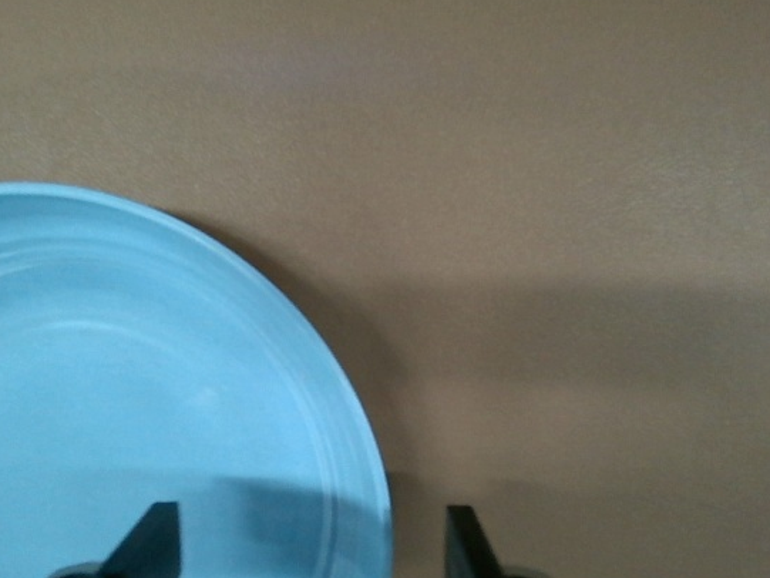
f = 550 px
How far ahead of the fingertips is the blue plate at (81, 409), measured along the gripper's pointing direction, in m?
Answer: 0.011 m.
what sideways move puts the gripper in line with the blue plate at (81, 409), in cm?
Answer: Left: 7.4 cm.
